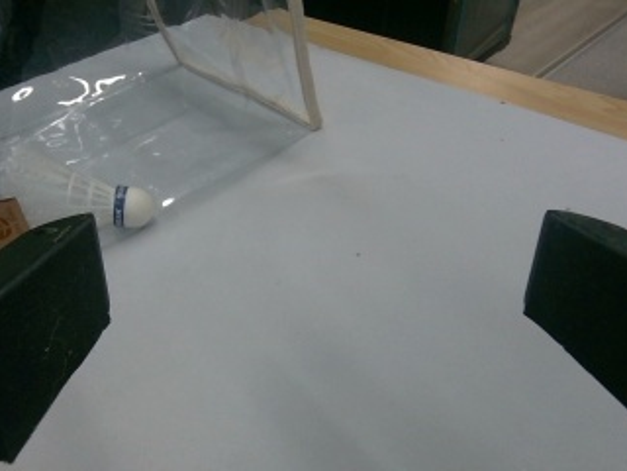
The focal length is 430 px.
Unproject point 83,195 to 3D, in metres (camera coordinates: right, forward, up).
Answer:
(-0.135, 0.240, 0.024)

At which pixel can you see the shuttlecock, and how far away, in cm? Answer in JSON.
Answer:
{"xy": [110, 201], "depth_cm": 24.8}

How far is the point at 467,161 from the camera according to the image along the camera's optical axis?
0.987 ft

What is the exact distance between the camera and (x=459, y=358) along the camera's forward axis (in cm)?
19.8

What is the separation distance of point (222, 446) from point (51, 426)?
0.078 m

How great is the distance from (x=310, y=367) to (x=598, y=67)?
226.3 centimetres

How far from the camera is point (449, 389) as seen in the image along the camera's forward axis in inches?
7.39

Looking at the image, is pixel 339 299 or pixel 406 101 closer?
pixel 339 299

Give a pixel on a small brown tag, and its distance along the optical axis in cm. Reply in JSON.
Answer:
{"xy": [2, 222], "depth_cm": 20.9}

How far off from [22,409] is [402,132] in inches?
12.18

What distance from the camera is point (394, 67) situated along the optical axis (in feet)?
1.479

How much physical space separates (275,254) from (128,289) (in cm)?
8.5

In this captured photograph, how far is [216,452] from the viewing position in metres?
0.171

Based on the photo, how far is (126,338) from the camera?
209 millimetres

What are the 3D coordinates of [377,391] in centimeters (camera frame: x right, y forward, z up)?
(2.8, 18.8, -6.8)

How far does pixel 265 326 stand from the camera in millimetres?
212

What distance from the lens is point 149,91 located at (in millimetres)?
401

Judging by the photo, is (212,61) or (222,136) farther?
(212,61)

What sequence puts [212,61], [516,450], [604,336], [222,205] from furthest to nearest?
[212,61]
[222,205]
[516,450]
[604,336]
